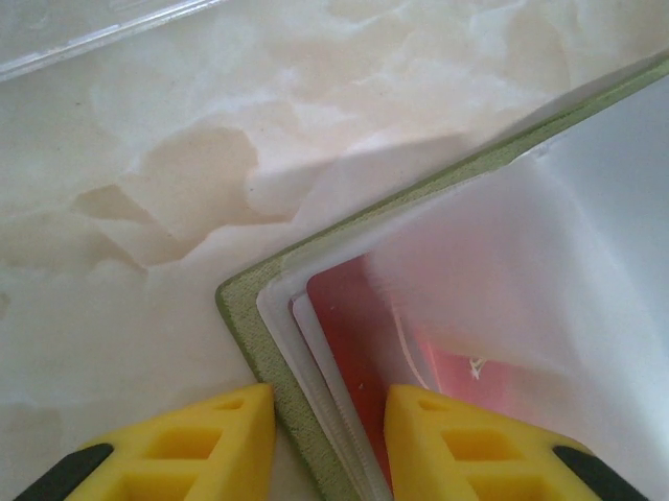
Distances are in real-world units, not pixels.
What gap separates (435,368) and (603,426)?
2.15 inches

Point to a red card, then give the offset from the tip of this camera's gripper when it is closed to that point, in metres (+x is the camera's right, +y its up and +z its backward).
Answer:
[350,344], offset (0.005, 0.012, -0.006)

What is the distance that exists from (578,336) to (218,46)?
0.396 feet

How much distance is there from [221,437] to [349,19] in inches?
3.97

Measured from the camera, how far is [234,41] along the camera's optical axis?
97mm

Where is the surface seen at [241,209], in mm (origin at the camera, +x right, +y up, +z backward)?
(-20, 10, -96)

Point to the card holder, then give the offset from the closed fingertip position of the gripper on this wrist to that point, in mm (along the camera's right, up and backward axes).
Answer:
(243, 324), offset (-20, 18, -1)

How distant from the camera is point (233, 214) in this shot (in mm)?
95

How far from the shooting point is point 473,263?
108mm

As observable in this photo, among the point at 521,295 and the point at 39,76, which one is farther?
the point at 521,295

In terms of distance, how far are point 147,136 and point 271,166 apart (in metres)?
0.028

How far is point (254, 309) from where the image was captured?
3.76 inches

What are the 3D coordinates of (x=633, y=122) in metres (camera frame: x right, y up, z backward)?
(0.095, 0.041, -0.125)

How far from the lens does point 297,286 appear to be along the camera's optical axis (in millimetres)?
98

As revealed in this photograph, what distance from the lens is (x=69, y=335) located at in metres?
0.086

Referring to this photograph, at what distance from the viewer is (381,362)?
3.97 inches

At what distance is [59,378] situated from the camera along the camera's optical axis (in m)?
0.085

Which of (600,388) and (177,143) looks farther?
(600,388)
